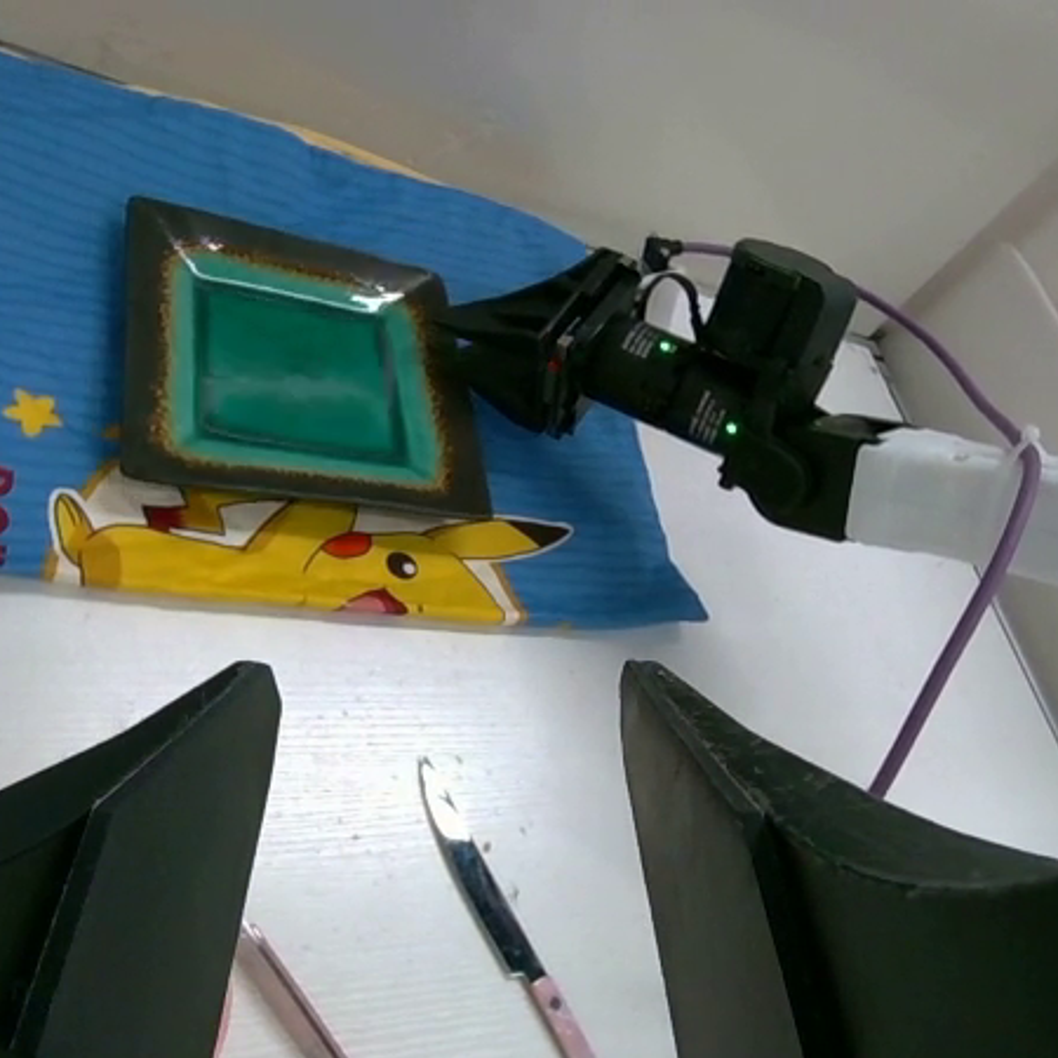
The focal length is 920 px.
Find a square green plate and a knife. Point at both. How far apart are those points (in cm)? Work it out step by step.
Square green plate: at (288, 363), depth ≈ 54.7 cm
Knife: at (485, 899), depth ≈ 44.6 cm
Offset in the image plane ≈ 30.7 cm
Depth offset = 54.7 - 44.6 = 10.1 cm
Straight-line distance = √(offset in the image plane² + depth offset²) = √(30.7² + 10.1²) = 32.3 cm
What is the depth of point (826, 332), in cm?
48.5
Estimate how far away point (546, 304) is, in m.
0.567
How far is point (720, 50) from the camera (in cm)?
68.0
